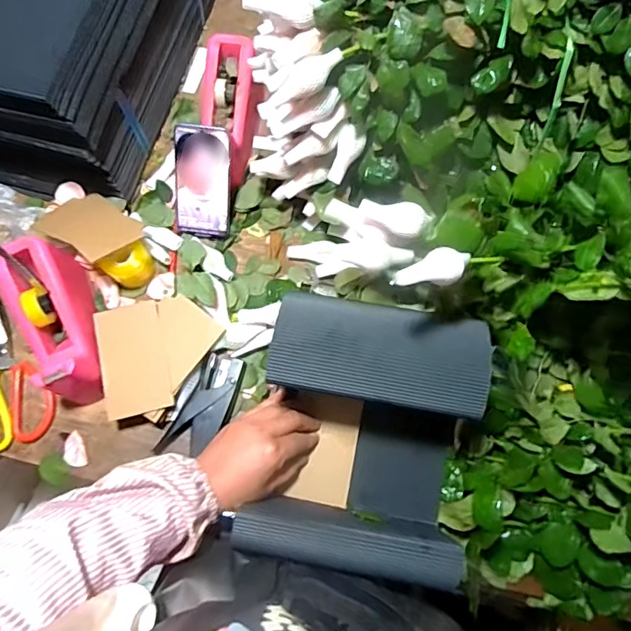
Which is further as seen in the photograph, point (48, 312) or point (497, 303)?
point (48, 312)

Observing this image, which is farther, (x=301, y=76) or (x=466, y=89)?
(x=466, y=89)

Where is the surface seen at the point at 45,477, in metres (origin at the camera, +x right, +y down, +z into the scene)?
(-0.339, 0.201, 0.638)

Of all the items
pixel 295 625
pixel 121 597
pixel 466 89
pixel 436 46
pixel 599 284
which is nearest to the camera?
pixel 295 625

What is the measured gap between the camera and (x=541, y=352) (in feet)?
2.03

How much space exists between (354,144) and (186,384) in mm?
367

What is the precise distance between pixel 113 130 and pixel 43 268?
0.644 feet

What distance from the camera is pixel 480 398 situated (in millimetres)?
465

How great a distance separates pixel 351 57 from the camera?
502 mm

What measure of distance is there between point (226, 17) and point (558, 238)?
0.69 metres

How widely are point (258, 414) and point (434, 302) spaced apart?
0.784 ft

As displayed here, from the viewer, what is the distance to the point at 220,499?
494mm

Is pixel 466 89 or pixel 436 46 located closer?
pixel 436 46

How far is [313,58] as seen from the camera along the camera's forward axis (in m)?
0.49

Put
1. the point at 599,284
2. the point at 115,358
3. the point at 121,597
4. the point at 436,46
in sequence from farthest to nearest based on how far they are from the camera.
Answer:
the point at 115,358 → the point at 436,46 → the point at 599,284 → the point at 121,597

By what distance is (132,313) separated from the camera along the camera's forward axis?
0.64m

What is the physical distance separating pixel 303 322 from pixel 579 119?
40.4 cm

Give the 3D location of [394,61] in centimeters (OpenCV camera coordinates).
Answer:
(8.5, -27.5, 50.5)

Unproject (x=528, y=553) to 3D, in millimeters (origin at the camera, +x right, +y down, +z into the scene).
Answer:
(259, 284, 616)

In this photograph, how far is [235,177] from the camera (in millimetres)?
694

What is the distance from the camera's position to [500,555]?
1.991ft

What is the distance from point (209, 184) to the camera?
0.66 m

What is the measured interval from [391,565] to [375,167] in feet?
1.39
